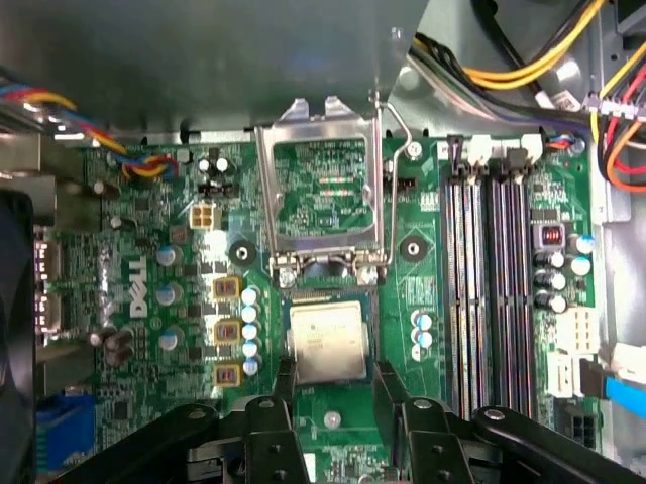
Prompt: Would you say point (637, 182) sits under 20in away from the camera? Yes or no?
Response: yes

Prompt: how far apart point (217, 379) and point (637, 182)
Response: ~8.1in

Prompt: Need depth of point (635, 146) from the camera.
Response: ~6.5in

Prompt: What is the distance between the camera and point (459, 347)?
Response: ~6.8in

